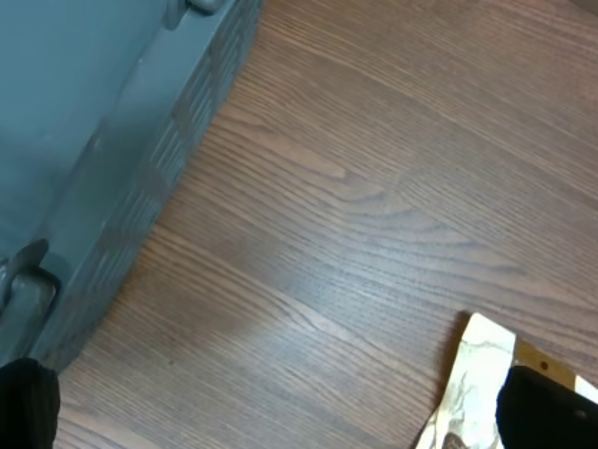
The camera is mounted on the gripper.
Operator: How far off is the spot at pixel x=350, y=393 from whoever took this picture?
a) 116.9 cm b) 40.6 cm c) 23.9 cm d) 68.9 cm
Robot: b
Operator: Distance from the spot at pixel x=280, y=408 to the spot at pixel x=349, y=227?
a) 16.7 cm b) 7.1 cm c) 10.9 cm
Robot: a
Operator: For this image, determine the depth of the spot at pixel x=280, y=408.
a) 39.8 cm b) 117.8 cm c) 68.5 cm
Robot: a
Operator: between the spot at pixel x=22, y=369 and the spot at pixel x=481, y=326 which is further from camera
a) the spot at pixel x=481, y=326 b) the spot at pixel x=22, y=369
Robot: a
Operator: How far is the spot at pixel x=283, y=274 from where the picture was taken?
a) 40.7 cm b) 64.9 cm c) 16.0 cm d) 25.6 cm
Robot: a
